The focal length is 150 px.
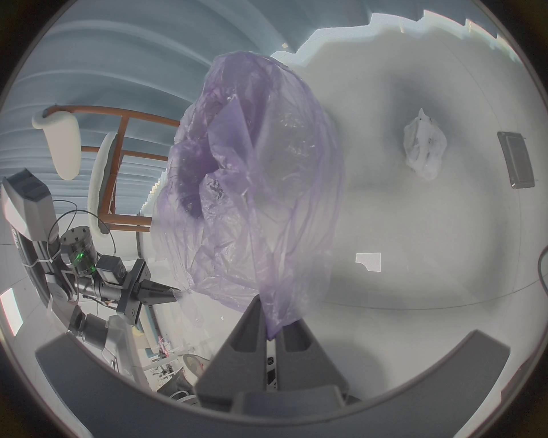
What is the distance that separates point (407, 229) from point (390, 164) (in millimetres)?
124

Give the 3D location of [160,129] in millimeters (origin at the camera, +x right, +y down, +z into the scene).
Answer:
(-603, -478, 592)

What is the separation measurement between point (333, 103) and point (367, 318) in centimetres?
47.6

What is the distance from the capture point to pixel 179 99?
47.3cm

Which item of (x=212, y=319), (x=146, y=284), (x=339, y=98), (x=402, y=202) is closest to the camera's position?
(x=146, y=284)

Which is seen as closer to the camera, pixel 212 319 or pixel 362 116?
pixel 362 116

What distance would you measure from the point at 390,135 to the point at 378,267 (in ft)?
0.838

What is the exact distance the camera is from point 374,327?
0.700 ft

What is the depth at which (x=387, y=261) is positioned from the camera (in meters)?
0.216

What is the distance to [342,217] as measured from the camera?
278 millimetres

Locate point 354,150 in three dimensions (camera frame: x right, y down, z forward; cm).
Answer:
(16.8, -14.3, 26.5)

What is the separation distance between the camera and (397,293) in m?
0.196

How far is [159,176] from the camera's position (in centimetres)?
118.9

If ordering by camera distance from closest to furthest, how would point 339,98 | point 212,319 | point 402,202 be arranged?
point 402,202
point 339,98
point 212,319

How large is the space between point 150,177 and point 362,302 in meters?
1.741

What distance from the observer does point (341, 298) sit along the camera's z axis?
26.3 cm

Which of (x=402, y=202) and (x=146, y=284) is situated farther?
(x=402, y=202)

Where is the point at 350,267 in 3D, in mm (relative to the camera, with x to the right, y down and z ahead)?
(150, 94, 258)

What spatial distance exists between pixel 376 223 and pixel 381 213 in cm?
2.0

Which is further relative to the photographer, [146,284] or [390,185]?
[390,185]

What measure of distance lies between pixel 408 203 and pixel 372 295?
17.9 cm

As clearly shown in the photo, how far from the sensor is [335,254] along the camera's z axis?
0.279 m

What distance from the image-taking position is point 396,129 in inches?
8.13
